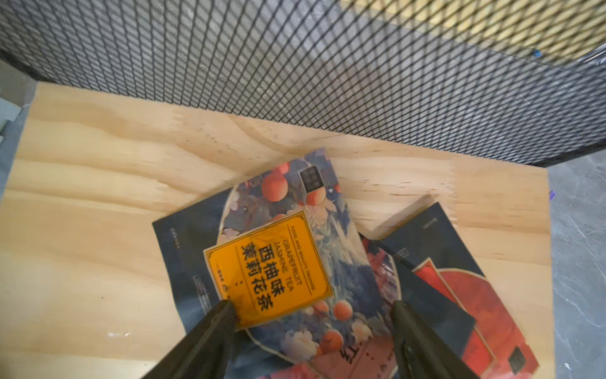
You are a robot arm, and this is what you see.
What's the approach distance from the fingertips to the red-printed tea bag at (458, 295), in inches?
0.4in
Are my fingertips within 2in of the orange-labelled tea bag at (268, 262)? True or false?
true
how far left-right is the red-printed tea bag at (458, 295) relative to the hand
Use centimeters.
right: 7.4cm
